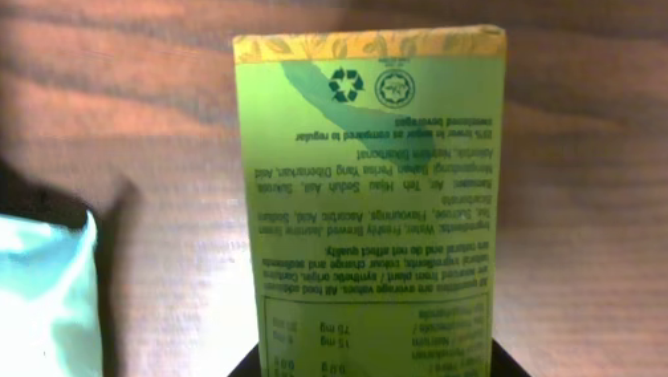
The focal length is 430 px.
**Question:** Tell me how far into the scene point [142, 36] sits, measured from the camera.
**Answer:** 0.123 m

**Question:** Less than 0.05 m from the camera: is that where point [235, 244] is? Answer yes or no.
**Answer:** no

**Question:** which of point [343, 134] and point [89, 262] does the camera see from farther away
**Answer:** point [89, 262]

